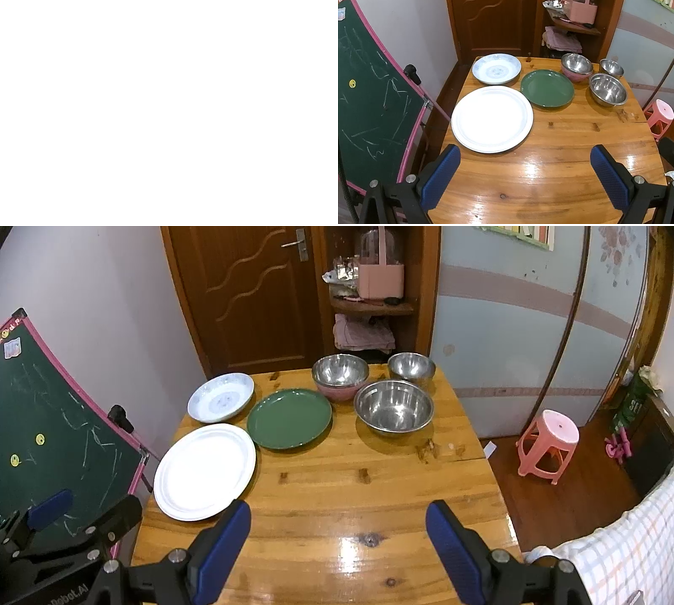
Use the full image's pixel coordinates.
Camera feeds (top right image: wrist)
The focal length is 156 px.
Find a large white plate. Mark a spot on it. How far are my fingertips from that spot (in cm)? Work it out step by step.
Where the fingertips would meet: pixel (523, 142), depth ≈ 13.1 cm
Large white plate: pixel (492, 118), depth ≈ 43.2 cm
Forward = object depth - fingertip depth = 43.2 - 13.1 = 30.1 cm
Right of the fingertips ≈ -8.9 cm
Down from the fingertips ≈ 1.4 cm
Distance = √(forward² + right² + down²) = √(30.1² + (-8.9)² + 1.4²) = 31.4 cm
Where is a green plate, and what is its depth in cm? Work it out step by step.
Pixel: (547, 88)
Opposite edges: (520, 84), (574, 94)
Size in pixels = √((574 - 520)² + (94 - 84)²) = 55 px
True size ≈ 17.9 cm
Depth = focal length × true size / size in pixels = 156 × 17.9 / 55 = 50.8 cm
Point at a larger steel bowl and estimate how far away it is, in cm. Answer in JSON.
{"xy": [608, 89], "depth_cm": 50.8}
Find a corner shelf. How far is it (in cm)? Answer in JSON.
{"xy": [579, 28], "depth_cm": 82.9}
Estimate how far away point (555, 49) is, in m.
1.189
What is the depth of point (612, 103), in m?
0.421
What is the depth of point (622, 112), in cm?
46.2
